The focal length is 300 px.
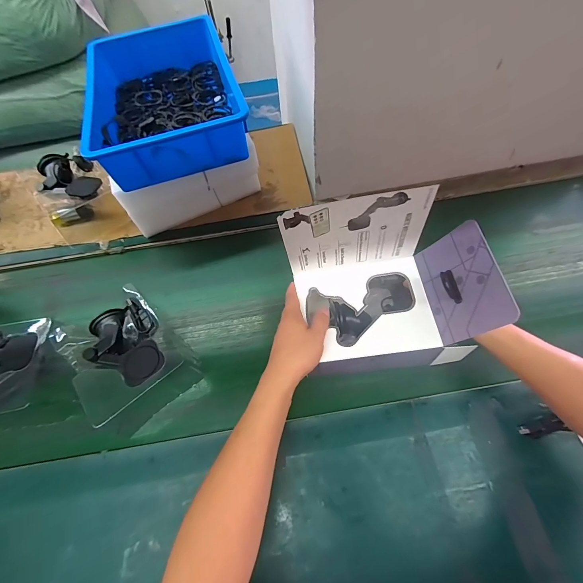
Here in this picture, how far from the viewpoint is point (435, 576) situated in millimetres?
365

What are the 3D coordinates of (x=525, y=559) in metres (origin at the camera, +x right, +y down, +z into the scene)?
(0.287, 0.328, 0.365)

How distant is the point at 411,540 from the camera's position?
1.259ft

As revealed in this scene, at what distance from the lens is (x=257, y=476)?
1.079ft

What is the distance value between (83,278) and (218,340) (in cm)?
34.4

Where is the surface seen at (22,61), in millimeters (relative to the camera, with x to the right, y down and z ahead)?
(-1014, -864, 1119)

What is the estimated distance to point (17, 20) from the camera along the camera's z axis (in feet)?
3.332

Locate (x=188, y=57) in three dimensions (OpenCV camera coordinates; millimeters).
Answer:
(-246, -560, 712)

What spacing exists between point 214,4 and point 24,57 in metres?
1.287

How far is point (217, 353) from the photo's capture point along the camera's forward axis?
0.535 metres

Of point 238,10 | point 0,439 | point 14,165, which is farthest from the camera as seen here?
point 238,10

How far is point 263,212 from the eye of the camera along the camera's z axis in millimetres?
676

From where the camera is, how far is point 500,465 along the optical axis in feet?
1.352

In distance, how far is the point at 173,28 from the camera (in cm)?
66.8

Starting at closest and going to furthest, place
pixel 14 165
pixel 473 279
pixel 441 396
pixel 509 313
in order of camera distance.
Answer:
1. pixel 509 313
2. pixel 473 279
3. pixel 441 396
4. pixel 14 165

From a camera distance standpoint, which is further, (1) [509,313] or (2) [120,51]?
(2) [120,51]

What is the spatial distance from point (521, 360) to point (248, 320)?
41.5 centimetres

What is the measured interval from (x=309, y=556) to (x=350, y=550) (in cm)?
5.3

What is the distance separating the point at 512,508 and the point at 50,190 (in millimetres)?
988

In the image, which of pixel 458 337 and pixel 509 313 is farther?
pixel 458 337

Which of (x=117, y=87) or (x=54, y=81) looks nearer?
(x=117, y=87)

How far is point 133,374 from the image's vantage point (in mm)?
445

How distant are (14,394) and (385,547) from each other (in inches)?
23.59
